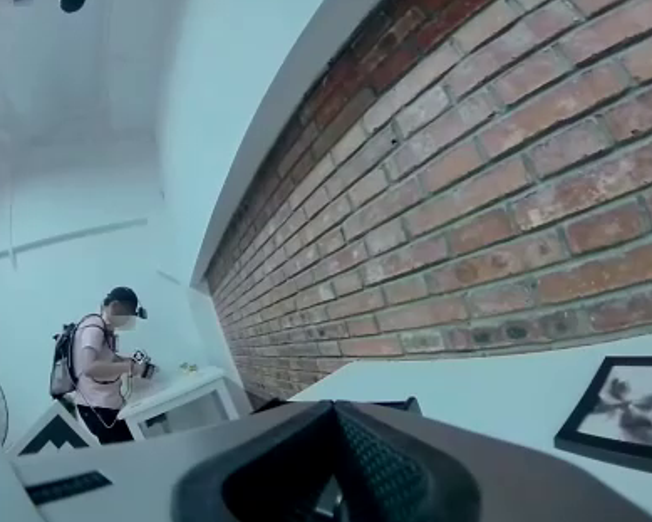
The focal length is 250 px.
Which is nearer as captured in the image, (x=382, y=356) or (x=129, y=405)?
(x=382, y=356)

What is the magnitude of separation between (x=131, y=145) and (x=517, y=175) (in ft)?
10.04

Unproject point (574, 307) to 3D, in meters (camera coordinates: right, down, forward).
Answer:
(0.356, 0.061, 0.268)

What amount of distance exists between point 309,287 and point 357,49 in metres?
0.65

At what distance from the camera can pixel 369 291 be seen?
1.938 ft

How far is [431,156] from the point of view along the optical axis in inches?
16.25

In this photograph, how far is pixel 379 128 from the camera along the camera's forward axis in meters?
0.48

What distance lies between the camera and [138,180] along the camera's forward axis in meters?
2.08

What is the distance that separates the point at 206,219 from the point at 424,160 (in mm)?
950

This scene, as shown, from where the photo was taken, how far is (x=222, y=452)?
2.45 inches

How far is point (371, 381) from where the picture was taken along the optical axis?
50.4cm

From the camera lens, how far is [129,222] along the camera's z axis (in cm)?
193.9

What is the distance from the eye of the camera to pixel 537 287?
0.31 m

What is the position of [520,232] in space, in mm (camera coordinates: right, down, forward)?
(289, -47, 320)

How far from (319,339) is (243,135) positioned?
0.66 m

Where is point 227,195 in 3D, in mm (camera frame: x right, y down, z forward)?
(-370, -247, 914)

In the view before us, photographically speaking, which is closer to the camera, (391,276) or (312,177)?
(391,276)

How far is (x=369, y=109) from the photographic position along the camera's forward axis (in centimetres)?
49.1

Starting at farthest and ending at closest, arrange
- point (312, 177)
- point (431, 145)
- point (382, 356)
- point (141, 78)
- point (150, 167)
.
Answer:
point (150, 167), point (141, 78), point (312, 177), point (382, 356), point (431, 145)

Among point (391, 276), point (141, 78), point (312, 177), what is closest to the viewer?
point (391, 276)

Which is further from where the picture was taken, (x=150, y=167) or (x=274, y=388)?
(x=150, y=167)

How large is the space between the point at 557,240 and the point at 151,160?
297.1cm

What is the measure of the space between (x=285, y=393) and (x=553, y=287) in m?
1.21
